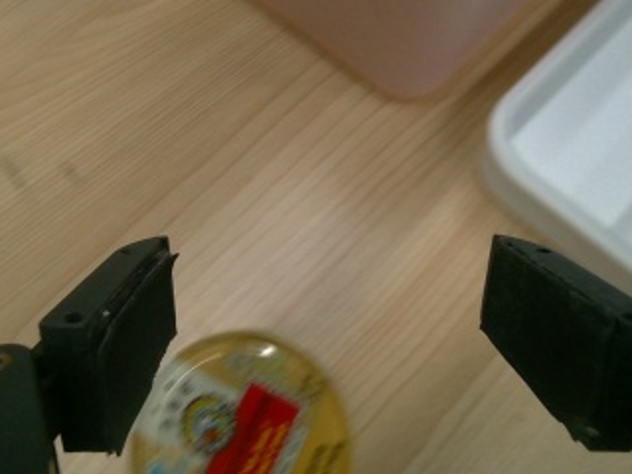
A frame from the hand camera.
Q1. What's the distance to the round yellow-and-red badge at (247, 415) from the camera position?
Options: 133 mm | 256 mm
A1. 133 mm

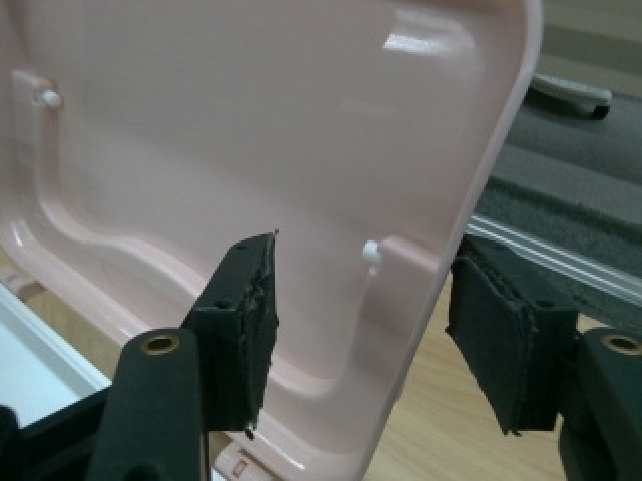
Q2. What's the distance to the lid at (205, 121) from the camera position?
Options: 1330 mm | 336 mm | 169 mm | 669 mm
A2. 169 mm

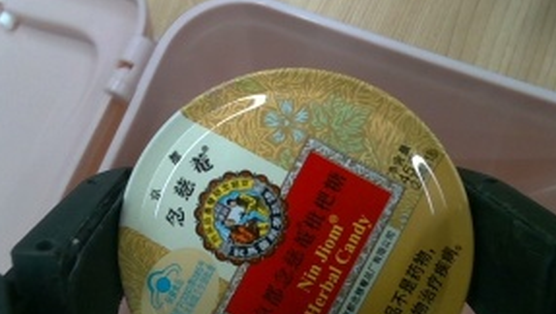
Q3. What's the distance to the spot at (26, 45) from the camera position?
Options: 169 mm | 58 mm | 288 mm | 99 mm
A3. 169 mm

